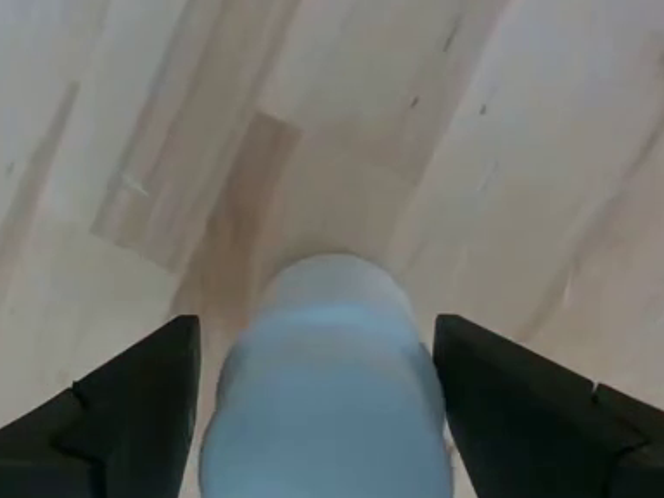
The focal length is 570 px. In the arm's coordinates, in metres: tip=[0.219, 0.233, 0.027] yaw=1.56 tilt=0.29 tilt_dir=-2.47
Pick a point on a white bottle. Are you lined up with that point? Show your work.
White bottle: pixel (322, 408)
Where the gripper would land: (331, 345)
Offset right in the image ≈ 0.001 m
Offset up in the image ≈ 0.000 m
Image right, in the arm's axes = (cos(yaw), sin(yaw)) = (cos(1.56), sin(1.56)) = (0.011, 1.000)
Image up, in the arm's axes = (-sin(yaw), cos(yaw)) = (-1.000, 0.011)
Move = offset right · image right + offset up · image up = 0.001 · (0.011, 1.000) + 0.000 · (-1.000, 0.011) = (0.000, 0.001) m
Goal = tip + move = (0.219, 0.233) + (0.000, 0.001) = (0.219, 0.234) m
Length of the move = √(0.000² + 0.001²) = 0.001 m
Lined up (within 0.02 m)? 0.001 < 0.02, so yes
